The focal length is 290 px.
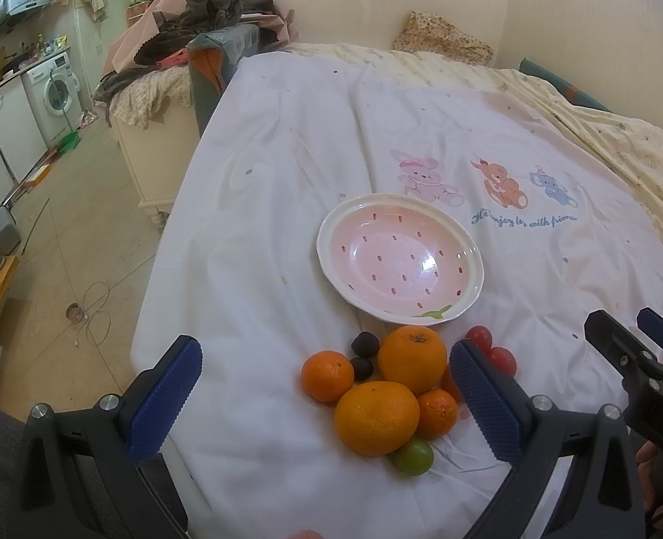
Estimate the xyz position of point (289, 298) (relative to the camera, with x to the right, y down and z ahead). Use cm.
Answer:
(-4.0, 2.8, 27.8)

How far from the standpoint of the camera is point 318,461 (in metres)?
0.187

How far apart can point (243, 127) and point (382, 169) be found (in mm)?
236

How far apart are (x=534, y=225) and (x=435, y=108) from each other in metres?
0.425

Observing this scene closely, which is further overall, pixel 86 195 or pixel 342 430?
pixel 86 195

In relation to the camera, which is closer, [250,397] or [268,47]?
[250,397]

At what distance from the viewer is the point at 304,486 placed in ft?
0.568

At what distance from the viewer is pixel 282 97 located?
0.535 meters

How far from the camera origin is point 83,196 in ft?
3.648

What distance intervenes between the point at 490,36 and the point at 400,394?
2084 millimetres

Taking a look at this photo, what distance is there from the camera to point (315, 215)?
0.366 metres

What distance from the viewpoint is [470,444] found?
0.655ft

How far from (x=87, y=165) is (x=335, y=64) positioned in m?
1.646

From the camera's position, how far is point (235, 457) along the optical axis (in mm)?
178

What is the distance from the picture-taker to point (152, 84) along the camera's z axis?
538 mm

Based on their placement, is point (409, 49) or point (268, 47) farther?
point (409, 49)

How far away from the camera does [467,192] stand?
441 mm

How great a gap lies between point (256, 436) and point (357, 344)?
0.390ft

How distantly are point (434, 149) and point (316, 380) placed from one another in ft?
1.610

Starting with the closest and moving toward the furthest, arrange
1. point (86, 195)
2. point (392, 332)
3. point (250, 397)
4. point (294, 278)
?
point (250, 397), point (392, 332), point (294, 278), point (86, 195)

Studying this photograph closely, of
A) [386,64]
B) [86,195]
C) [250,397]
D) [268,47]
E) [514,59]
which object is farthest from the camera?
[514,59]

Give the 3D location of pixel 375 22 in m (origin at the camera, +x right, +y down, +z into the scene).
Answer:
(0.260, -1.374, 1.196)

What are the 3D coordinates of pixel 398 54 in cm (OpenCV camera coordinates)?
(29.0, -90.3, 97.3)
